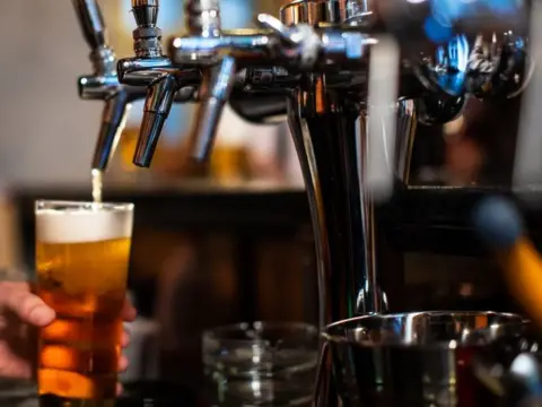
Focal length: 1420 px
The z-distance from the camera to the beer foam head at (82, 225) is 1.204 metres.
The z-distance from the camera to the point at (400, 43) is 0.953 metres.
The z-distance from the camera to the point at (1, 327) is 1.339 metres.
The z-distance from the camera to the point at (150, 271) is 2.339 metres.
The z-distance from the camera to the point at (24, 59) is 3.043 metres.
